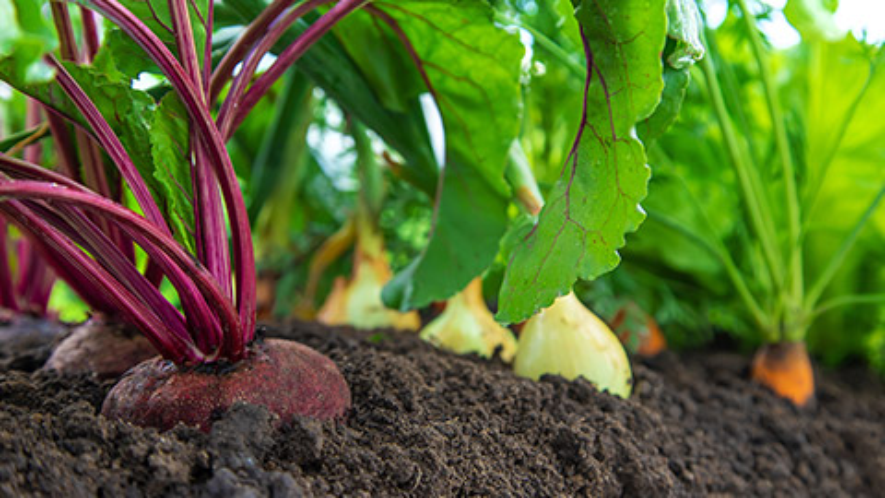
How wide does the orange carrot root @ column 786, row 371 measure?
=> My estimate is 33 millimetres.
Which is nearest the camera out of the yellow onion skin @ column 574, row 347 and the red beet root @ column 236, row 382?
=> The red beet root is closest.
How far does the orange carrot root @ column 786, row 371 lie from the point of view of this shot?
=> Estimated at 609 millimetres.
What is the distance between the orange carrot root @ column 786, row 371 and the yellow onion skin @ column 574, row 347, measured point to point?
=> Close to 184 millimetres.
